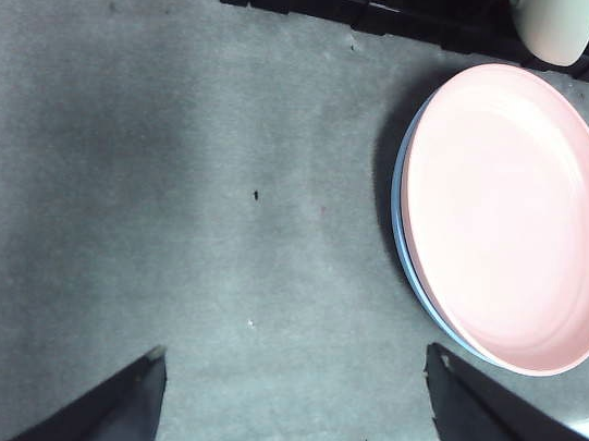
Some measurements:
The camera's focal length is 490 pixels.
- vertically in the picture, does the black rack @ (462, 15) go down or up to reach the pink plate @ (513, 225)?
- Down.
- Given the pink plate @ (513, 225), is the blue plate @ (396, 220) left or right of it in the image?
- Left.
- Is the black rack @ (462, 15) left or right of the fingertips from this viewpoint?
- Right.
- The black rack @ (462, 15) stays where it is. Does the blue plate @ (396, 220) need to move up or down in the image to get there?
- Up.
